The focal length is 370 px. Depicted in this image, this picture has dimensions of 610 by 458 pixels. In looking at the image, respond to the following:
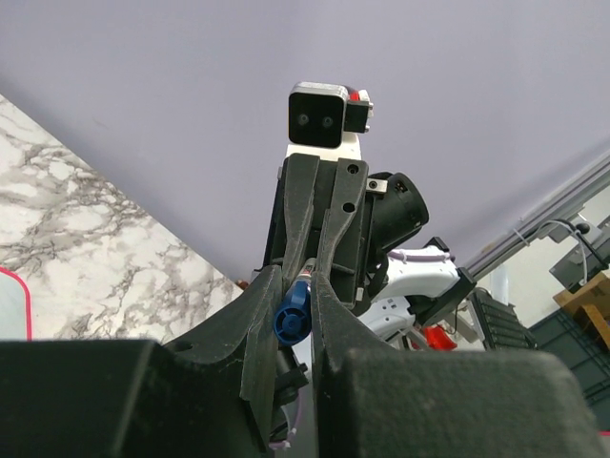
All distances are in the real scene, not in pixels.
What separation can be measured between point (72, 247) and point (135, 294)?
124mm

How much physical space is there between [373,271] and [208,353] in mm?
317

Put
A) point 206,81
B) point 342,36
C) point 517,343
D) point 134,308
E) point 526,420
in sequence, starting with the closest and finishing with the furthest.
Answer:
point 526,420
point 134,308
point 342,36
point 206,81
point 517,343

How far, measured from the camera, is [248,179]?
0.781 metres

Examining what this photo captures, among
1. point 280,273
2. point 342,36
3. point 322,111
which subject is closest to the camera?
point 280,273

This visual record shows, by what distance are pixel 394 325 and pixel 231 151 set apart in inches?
18.15

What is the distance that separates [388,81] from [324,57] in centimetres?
12.3

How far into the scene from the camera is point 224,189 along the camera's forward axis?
79.5 centimetres

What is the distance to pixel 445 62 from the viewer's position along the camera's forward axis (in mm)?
652

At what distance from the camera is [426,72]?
0.663 metres

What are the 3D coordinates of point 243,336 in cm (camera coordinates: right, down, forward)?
(-1.4, 2.2, 8.1)

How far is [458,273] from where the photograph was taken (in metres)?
0.532

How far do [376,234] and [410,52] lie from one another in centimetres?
45.7

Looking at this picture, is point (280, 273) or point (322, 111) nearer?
point (280, 273)

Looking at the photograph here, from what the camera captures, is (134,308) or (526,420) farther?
(134,308)

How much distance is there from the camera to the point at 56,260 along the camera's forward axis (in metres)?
0.562

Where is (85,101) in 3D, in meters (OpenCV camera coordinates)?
(-0.445, -0.264, 0.740)

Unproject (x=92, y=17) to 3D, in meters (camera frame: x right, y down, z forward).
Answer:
(-0.393, -0.395, 0.675)

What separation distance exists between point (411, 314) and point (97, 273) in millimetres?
505

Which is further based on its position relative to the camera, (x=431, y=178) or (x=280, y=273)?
(x=431, y=178)

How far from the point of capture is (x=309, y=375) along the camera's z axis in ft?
1.803

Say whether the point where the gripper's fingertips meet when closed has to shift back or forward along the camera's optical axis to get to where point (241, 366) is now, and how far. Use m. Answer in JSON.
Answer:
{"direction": "back", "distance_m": 0.085}

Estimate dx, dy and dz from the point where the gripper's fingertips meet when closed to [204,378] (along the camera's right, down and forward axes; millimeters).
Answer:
(-6, -1, -104)

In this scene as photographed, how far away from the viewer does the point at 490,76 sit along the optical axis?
655 mm

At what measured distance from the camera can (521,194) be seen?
740 mm

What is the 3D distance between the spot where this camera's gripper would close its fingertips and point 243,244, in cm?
71.2

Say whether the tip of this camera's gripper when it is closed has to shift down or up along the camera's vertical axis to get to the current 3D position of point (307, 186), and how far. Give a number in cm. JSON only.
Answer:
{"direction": "up", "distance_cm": 5.0}
